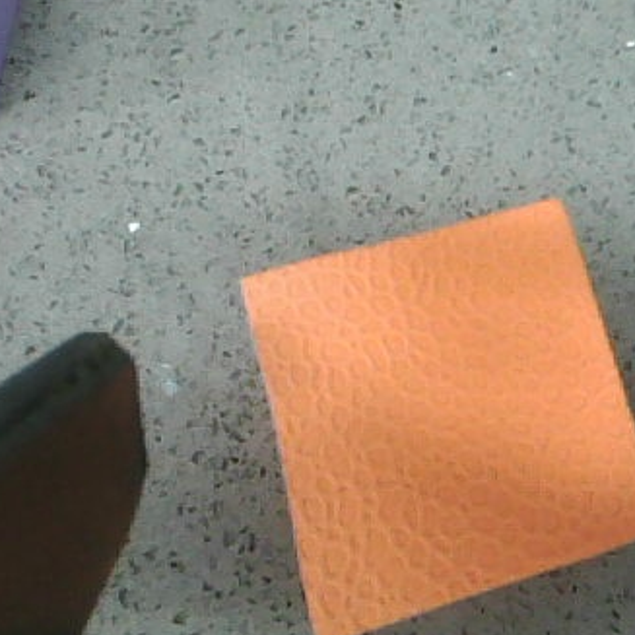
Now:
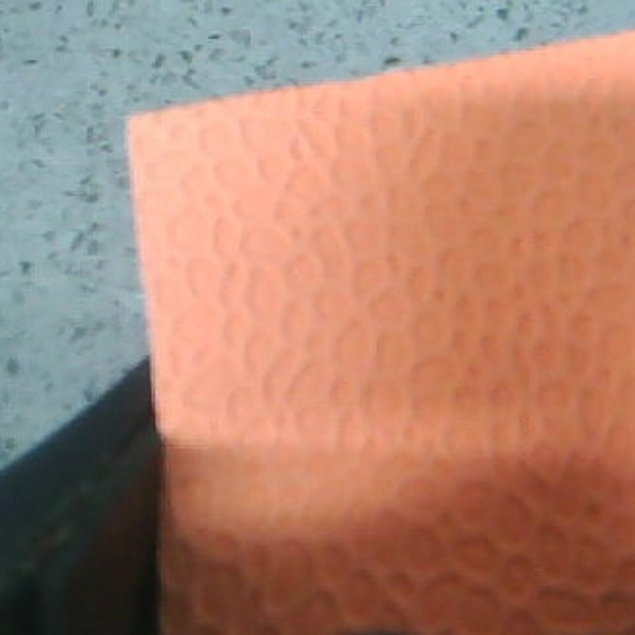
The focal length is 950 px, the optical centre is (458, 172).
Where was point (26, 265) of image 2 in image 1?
hidden
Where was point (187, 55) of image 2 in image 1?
[200, 185]
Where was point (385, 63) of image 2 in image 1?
[347, 191]
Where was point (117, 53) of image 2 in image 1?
[146, 184]
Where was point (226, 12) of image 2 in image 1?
[228, 154]
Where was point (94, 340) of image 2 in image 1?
hidden
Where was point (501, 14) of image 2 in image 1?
[431, 156]
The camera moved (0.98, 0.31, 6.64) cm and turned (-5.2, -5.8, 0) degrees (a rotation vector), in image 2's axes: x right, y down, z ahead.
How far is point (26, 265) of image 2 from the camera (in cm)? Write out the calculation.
Same point in image 1: hidden, so can't triangulate
Depth: about 16.2 cm
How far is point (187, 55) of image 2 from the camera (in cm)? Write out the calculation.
Same point in image 1: (200, 185)
Lens distortion: small
Corrected for the turn = (200, 185) rotated by (5.2, 5.8, 0) degrees = (300, 99)
Shift in x = 300 - 187 = 113 px
Pixels from centre = 300 - 458 = -158 px
Depth = (focal length * move right - pixels from centre * move ahead) / shift = (950 * 0.98 - (-158) * 6.64) / 113 = (931 - (-1049.12)) / 113 = 1980.12 / 113 = 17.5 cm
